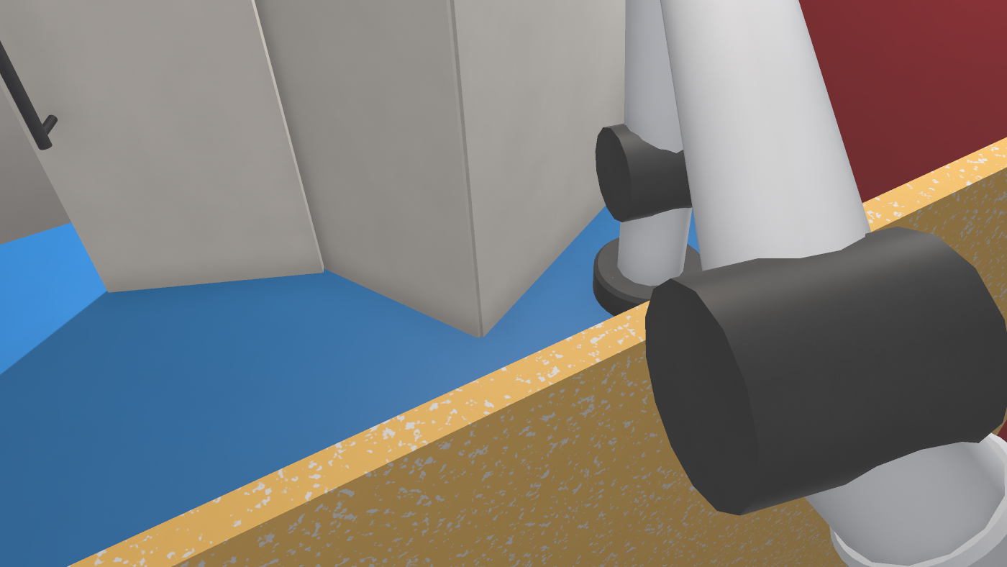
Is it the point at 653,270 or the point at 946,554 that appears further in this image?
the point at 653,270

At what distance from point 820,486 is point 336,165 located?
547mm

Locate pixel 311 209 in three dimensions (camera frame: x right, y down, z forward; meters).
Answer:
(-0.193, -0.075, 0.771)

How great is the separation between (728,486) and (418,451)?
12.2cm

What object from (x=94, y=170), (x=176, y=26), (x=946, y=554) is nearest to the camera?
(x=946, y=554)

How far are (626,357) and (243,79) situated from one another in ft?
1.55

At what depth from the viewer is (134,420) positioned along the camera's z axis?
2.230 ft

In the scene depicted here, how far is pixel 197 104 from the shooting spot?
67.8 cm

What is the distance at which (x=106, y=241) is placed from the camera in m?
0.77

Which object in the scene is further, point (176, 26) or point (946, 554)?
point (176, 26)

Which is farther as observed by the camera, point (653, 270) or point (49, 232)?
point (49, 232)

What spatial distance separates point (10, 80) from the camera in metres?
0.61

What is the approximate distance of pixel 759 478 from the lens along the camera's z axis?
9.29 inches

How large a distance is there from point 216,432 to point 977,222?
595mm

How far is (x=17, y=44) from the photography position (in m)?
0.63

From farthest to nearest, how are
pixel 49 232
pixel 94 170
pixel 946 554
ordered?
pixel 49 232 > pixel 94 170 > pixel 946 554

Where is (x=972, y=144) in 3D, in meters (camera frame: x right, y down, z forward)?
(0.637, -0.188, 1.040)

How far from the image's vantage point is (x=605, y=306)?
0.75 meters

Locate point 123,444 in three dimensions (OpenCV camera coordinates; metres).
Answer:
(-0.327, 0.138, 0.660)

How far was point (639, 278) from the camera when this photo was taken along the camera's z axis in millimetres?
729

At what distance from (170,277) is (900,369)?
0.73m

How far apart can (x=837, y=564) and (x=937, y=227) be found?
457 millimetres

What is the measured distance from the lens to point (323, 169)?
718mm
